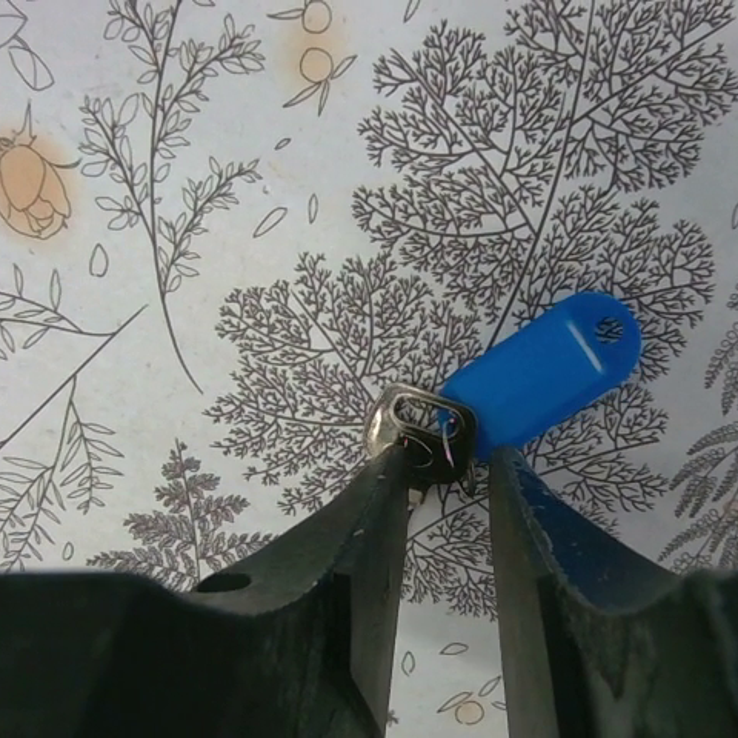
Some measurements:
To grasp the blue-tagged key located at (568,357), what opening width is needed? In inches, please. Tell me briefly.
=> The real-world width of the blue-tagged key located at (568,357) is close to 0.8 in.
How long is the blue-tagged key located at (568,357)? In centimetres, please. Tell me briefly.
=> The estimated length of the blue-tagged key located at (568,357) is 3.9 cm.
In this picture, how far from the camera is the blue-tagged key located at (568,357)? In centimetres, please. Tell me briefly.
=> The estimated depth of the blue-tagged key located at (568,357) from the camera is 13.9 cm.
